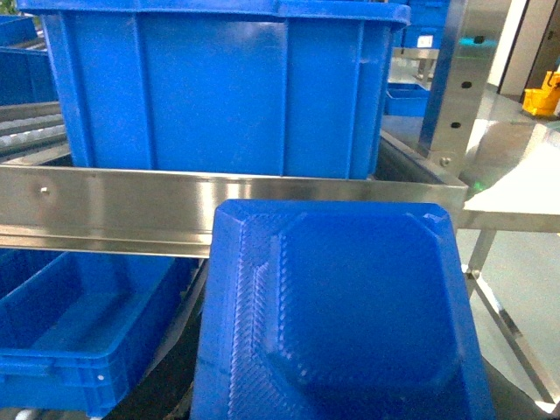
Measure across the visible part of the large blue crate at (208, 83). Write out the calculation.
Physical size ≈ 30.9 cm
Endpoints: (55, 76), (383, 91)
Size in the image = √((383 − 55)² + (91 − 76)²) = 328 px
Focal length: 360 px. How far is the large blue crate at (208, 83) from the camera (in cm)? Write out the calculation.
Depth = focal length × physical size ÷ size in the image = 360 × 30.9 ÷ 328 = 33.9 cm
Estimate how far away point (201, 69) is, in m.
0.32
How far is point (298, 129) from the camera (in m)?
0.34
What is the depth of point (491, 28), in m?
0.39
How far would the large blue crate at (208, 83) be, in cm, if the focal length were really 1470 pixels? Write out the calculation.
Depth = focal length × physical size ÷ size in the image = 1470 × 30.9 ÷ 328 = 138.5 cm
